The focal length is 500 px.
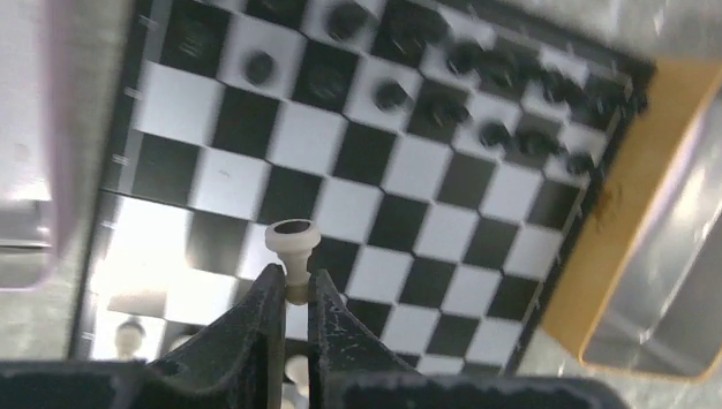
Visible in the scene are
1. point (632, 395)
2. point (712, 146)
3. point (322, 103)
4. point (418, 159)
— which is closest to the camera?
point (322, 103)

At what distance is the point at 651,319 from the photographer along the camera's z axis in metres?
0.387

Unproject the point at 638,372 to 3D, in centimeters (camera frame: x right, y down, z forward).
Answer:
(17.7, 10.8, 33.1)

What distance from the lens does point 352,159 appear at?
0.851 ft

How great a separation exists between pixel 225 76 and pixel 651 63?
240 mm

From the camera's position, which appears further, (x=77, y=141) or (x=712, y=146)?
(x=712, y=146)

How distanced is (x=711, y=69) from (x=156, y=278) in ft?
1.015

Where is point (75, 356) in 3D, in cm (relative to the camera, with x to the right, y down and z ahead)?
(-15.1, 8.1, 24.9)

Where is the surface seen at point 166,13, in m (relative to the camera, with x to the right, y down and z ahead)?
(-0.085, -0.083, 0.211)

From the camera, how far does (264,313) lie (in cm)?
9.9

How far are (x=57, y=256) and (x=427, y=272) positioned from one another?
0.661 ft

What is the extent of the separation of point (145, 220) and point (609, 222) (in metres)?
0.262

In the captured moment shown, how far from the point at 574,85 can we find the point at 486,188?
0.073 meters

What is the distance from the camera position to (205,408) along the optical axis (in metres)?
0.043

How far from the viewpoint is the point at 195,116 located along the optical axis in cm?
22.9

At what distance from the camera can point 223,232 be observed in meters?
0.251

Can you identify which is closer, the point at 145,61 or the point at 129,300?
the point at 145,61

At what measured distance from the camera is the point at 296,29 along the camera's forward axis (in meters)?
0.230

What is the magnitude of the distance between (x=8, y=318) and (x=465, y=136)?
263 millimetres

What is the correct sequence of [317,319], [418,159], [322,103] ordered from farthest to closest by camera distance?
[418,159] > [322,103] > [317,319]

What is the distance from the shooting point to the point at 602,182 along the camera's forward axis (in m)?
0.315

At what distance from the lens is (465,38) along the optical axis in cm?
25.6

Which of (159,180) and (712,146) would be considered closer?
(159,180)
